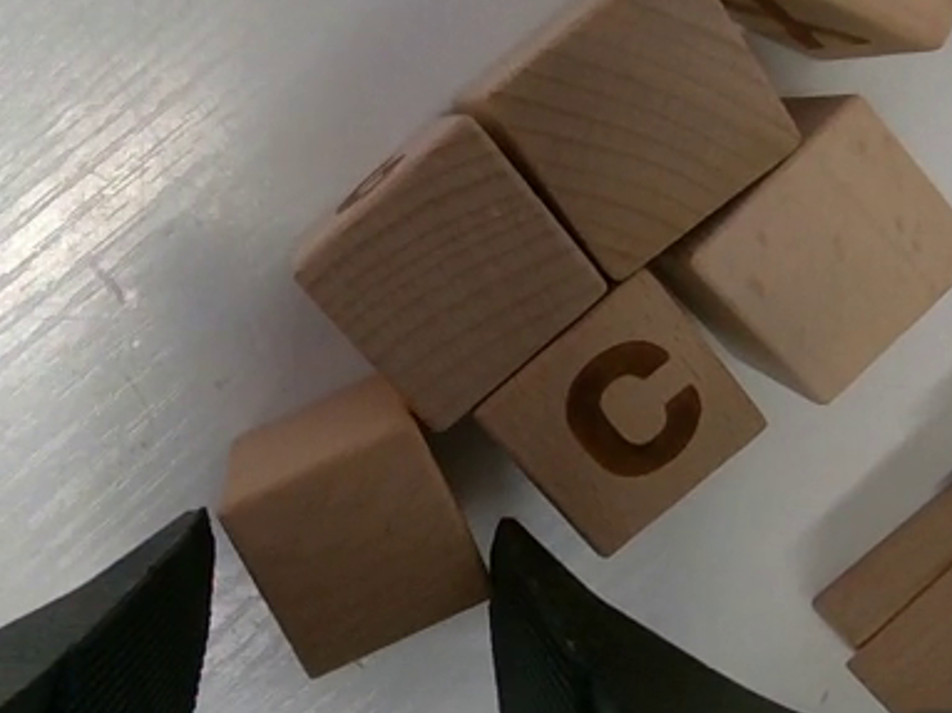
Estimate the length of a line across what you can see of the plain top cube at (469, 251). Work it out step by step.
Real size ≈ 3.0 cm
Edges: (357, 347), (535, 195)
Apparent size = √((535 − 357)² + (347 − 195)²) = 234 px
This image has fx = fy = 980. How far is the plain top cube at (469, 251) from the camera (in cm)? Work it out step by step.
Depth = focal length × real size / apparent size = 980 × 3.0 / 234 = 12.6 cm
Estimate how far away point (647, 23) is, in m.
0.117
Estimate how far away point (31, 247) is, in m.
0.148
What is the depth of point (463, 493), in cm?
16.4
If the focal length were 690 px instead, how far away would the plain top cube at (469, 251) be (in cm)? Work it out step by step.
Depth = focal length × real size / apparent size = 690 × 3.0 / 234 = 8.8 cm
